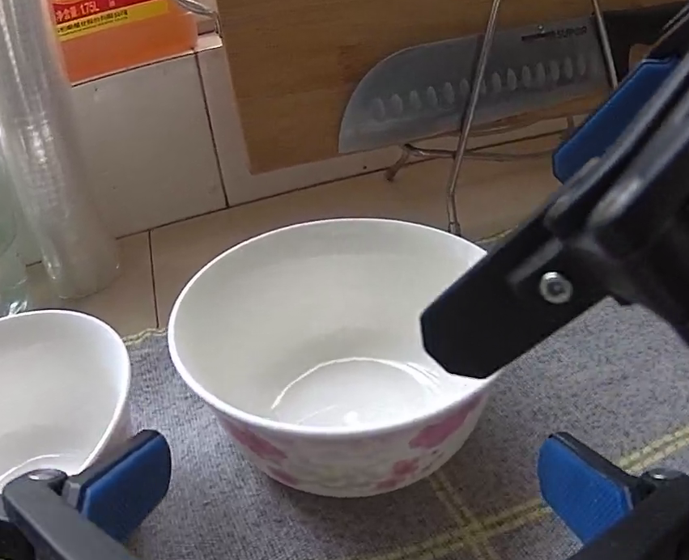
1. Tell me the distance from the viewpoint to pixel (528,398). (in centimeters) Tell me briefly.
Seen from the camera, pixel (528,398) lies at a depth of 21.6cm.
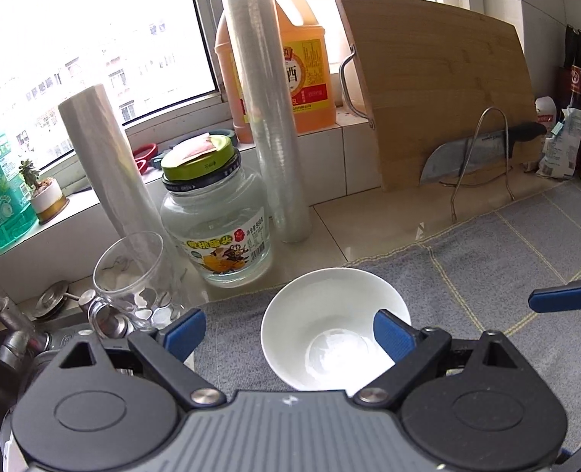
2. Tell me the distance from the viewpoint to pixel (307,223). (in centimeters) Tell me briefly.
Seen from the camera, pixel (307,223) lies at a depth of 35.2cm.
